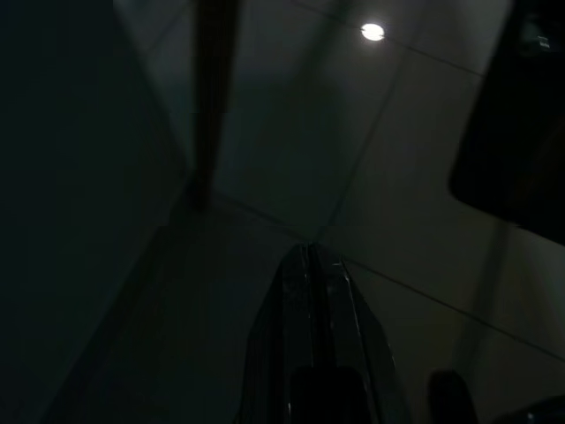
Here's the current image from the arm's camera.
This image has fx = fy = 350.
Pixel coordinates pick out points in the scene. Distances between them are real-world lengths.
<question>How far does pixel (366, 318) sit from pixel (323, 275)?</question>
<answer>14 millimetres.</answer>
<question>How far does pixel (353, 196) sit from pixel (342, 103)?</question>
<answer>246 millimetres.</answer>
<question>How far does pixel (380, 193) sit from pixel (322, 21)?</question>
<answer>515 millimetres.</answer>
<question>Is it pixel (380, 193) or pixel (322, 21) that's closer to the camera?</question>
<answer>Pixel (380, 193).</answer>
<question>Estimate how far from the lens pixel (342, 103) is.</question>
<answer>873 millimetres.</answer>
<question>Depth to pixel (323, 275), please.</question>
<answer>87 millimetres.</answer>
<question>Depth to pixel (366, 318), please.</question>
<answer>79 millimetres.</answer>
